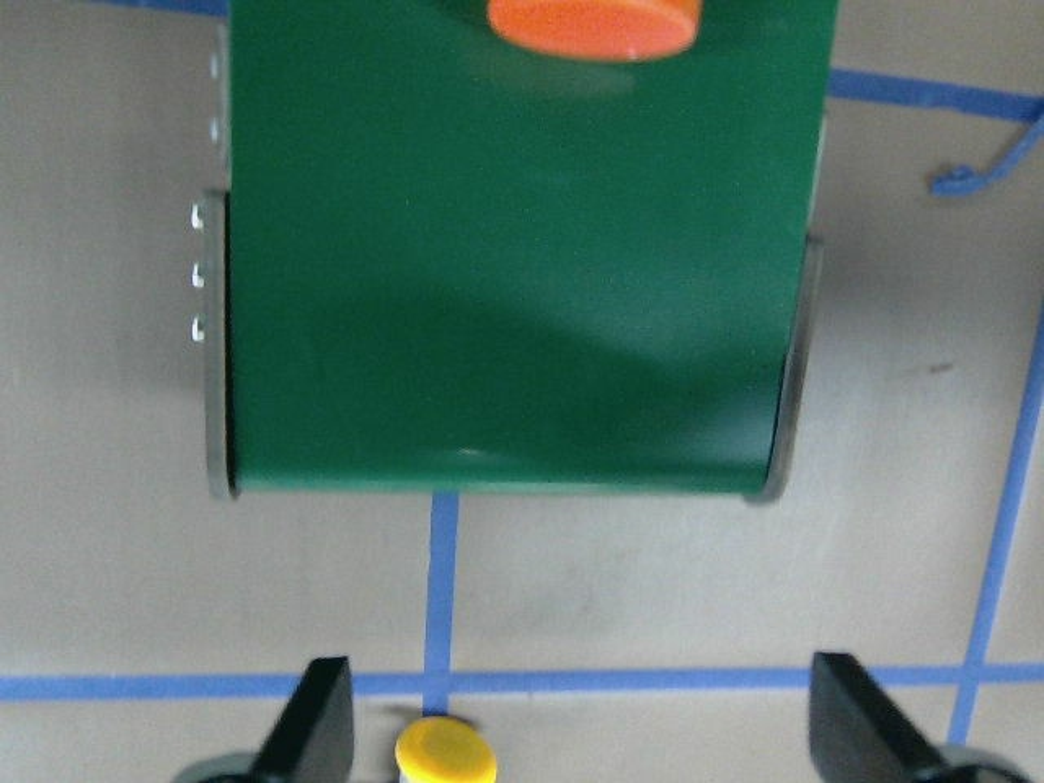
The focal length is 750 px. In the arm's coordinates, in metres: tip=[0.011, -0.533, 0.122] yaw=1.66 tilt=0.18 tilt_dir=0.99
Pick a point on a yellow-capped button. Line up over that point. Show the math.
Yellow-capped button: pixel (436, 749)
Spot straight below the gripper: (509, 473)
Error right in the picture ≈ -0.032 m
Error up in the picture ≈ -0.102 m
Picture right, in the arm's axes = (cos(yaw), sin(yaw)) = (cos(1.66), sin(1.66)) = (-0.089, 0.996)
Picture up, in the arm's axes = (-sin(yaw), cos(yaw)) = (-0.996, -0.089)
Move = error right × picture right + error up × picture up = -0.032 × (-0.089, 0.996) + (-0.102) × (-0.996, -0.089) = (0.104, -0.023) m
Target = tip + move = (0.011, -0.533) + (0.104, -0.023) = (0.115, -0.556) m
Length of the move = √(0.104² + (-0.023)²) = 0.107 m
Already lined up (within 0.02 m)? 0.107 ≥ 0.02, so no
